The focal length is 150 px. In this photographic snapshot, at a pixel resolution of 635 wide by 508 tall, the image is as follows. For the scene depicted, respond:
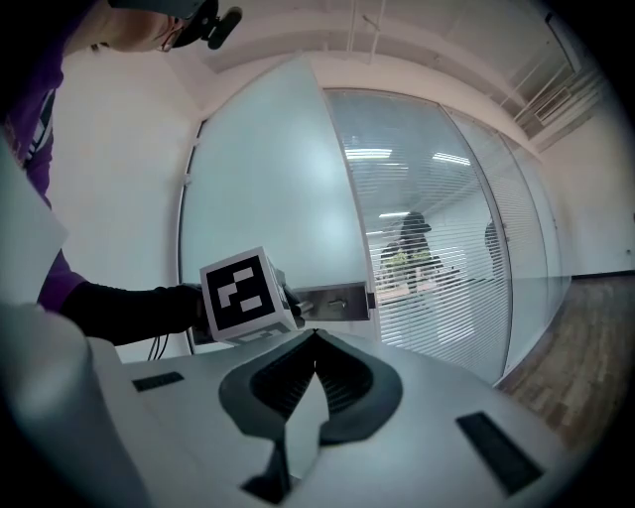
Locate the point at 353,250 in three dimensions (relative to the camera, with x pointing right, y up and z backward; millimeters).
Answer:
(164, 17, -637)

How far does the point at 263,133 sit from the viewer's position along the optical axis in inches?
30.07

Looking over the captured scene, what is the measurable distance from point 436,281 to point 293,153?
0.99 meters

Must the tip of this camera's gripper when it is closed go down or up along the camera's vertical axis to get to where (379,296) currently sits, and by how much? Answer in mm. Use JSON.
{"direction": "down", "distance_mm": 127}

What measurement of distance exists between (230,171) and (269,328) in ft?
3.09

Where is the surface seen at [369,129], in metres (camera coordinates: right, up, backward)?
(0.323, 0.755, -0.718)

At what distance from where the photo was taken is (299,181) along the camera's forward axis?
694 mm

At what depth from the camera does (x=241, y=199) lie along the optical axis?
700 millimetres

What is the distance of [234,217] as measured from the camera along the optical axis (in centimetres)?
68.9

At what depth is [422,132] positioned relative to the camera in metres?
0.71

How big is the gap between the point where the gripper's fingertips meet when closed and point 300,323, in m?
0.15

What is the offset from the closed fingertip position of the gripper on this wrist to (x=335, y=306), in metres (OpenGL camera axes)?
(0.044, -0.044, -0.163)

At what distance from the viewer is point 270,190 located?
695mm

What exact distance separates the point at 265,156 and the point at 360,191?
56.3cm

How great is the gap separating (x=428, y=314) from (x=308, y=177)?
885 millimetres

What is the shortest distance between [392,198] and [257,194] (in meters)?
0.67

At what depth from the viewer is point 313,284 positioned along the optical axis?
0.63 m

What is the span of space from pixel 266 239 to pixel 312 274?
0.26m

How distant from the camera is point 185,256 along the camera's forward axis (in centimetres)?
67.5

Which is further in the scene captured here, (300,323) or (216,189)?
(216,189)

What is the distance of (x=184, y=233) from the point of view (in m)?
0.69

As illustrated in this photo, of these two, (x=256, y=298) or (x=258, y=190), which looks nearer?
(x=256, y=298)

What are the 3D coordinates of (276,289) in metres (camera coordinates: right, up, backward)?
(-0.033, -0.029, -0.119)

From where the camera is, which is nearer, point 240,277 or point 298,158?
point 240,277

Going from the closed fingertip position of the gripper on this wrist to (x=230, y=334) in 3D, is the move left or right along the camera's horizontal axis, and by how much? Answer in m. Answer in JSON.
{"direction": "left", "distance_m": 0.061}

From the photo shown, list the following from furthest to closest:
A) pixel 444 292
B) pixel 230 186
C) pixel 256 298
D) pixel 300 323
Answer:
1. pixel 230 186
2. pixel 444 292
3. pixel 300 323
4. pixel 256 298

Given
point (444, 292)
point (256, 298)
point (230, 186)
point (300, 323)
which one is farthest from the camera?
point (230, 186)
